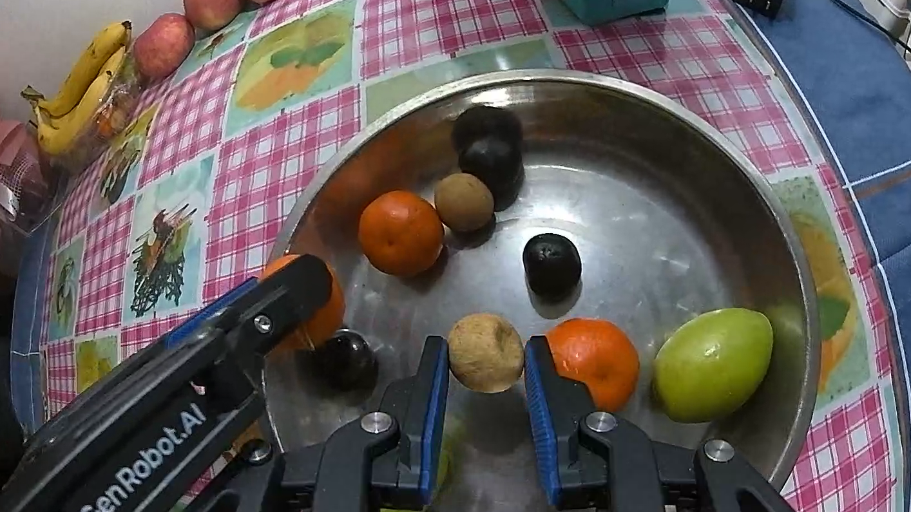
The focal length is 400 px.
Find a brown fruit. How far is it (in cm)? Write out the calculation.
Pixel: (485, 362)
Opposite edges: (483, 313), (491, 394)
Apparent size = sqrt((491 - 483)^2 + (394 - 313)^2) = 81 px
Actual size: about 2.6 cm
Distance = focal length * actual size / apparent size = 400 * 2.6 / 81 = 12.8 cm
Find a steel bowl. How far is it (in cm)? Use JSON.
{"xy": [799, 256], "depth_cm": 11.8}
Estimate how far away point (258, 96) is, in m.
0.25
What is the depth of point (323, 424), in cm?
15.5
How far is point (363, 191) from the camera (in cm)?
18.0
